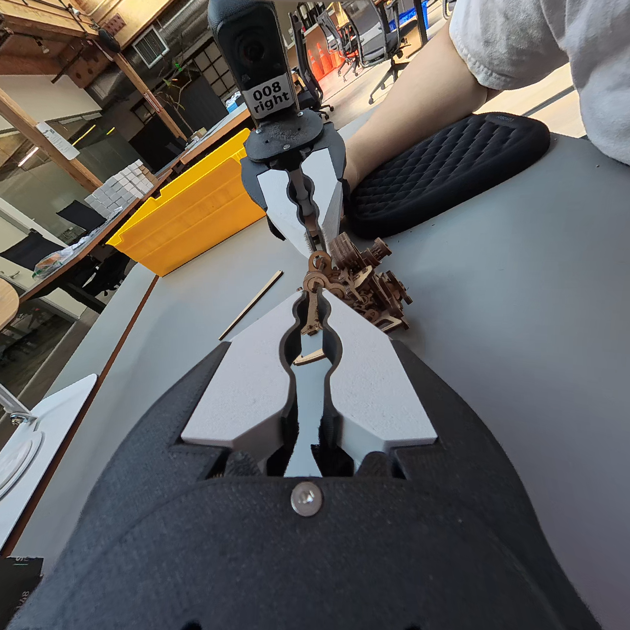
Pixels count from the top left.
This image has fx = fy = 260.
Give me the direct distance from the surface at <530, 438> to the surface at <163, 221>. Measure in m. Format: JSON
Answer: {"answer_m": 0.523}
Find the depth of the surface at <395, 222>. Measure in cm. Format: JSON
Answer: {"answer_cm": 25.0}
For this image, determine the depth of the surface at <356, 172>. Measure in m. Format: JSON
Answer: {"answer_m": 0.313}
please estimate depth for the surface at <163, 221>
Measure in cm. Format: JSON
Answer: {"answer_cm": 44.3}
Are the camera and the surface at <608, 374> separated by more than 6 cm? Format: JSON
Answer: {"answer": true}
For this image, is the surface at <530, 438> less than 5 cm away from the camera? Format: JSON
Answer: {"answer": false}
